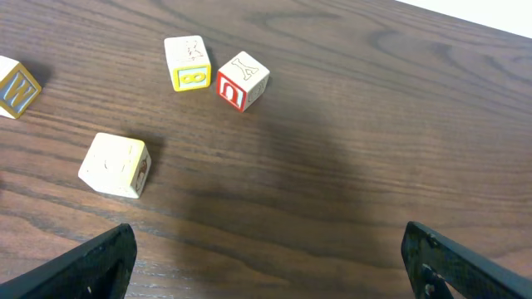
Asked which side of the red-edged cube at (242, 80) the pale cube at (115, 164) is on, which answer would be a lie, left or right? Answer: right
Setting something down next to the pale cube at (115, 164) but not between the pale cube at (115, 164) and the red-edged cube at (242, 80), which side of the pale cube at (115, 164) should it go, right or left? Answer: left
